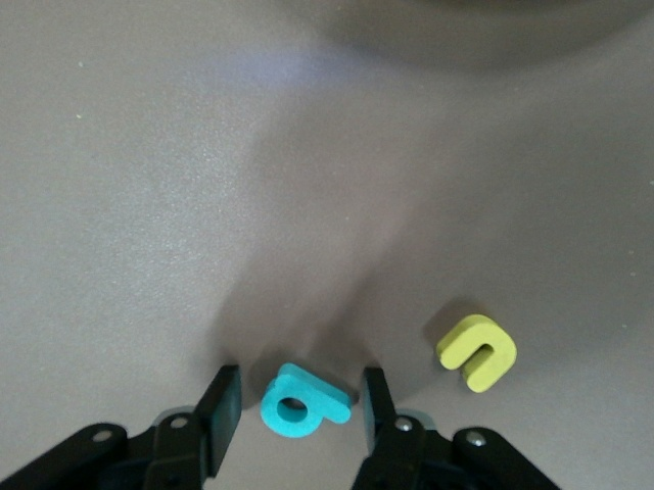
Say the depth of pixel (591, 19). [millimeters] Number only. 124
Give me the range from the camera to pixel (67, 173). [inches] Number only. 5.5
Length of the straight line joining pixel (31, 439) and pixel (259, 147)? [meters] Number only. 0.153
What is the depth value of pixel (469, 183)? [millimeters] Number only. 136
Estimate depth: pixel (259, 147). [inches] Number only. 5.4
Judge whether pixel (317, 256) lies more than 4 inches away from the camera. Yes.
